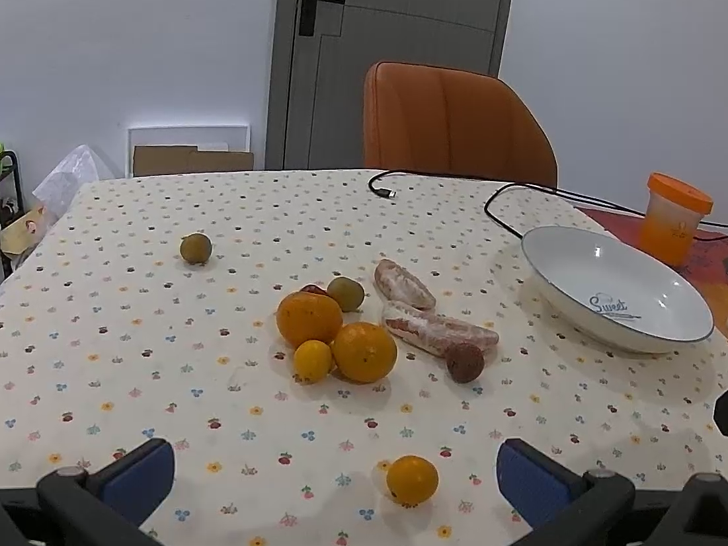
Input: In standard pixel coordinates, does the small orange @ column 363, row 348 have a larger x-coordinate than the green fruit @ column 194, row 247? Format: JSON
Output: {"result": "yes"}
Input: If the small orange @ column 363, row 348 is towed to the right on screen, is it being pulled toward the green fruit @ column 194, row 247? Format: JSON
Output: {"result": "no"}
